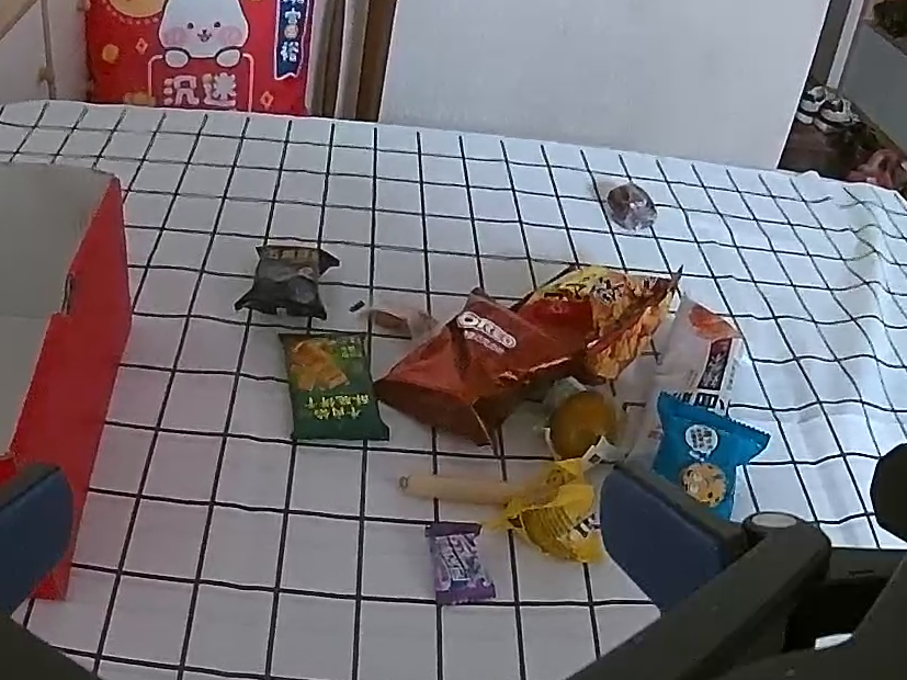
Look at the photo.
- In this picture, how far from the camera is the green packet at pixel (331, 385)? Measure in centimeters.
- approximately 46.1 centimeters
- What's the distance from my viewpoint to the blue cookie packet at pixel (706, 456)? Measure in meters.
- approximately 0.393 meters
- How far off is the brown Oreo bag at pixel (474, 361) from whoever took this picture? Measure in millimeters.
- approximately 435 millimeters
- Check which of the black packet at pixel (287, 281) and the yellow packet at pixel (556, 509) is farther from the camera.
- the black packet
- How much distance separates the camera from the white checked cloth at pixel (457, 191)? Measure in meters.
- approximately 0.656 meters
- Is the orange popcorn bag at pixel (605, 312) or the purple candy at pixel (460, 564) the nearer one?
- the purple candy
